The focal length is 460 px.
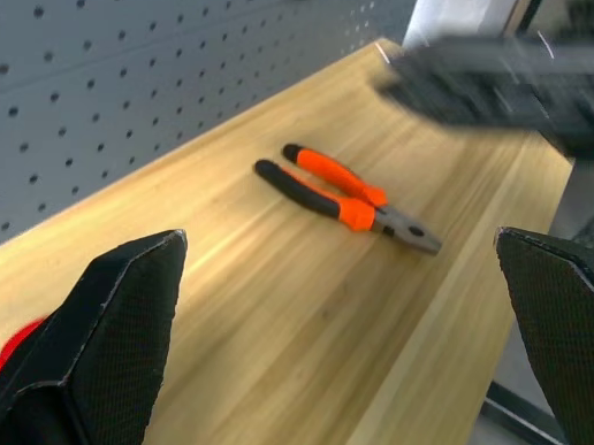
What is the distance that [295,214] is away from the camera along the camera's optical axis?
13.59 inches

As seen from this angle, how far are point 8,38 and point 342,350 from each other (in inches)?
9.58

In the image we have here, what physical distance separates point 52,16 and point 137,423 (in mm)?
229

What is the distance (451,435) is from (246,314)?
0.438ft

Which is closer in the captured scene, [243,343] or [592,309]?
[592,309]

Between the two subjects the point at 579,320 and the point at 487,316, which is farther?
the point at 487,316

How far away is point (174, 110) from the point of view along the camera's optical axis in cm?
34.2

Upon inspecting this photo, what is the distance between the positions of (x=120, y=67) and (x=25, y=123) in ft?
0.21

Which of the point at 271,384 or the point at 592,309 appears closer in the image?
the point at 592,309

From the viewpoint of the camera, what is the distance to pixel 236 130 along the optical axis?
0.40 m

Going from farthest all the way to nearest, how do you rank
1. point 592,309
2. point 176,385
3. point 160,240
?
point 176,385, point 160,240, point 592,309

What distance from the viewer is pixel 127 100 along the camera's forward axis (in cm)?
29.9

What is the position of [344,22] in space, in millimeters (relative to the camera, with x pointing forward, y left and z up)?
(488, -52, 220)

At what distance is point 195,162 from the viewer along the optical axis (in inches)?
14.32

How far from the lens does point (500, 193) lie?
1.361 feet

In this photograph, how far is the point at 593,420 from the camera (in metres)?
0.07

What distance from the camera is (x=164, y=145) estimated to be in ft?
1.16

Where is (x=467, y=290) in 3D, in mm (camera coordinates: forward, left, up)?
(326, -122, -48)

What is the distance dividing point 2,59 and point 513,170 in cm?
42.6

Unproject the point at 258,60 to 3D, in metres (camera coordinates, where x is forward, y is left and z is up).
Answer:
(0.396, 0.034, 0.144)

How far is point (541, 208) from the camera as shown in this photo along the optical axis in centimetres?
41.1

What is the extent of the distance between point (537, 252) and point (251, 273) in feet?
0.74

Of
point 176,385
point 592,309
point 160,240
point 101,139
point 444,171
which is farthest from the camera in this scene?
point 444,171
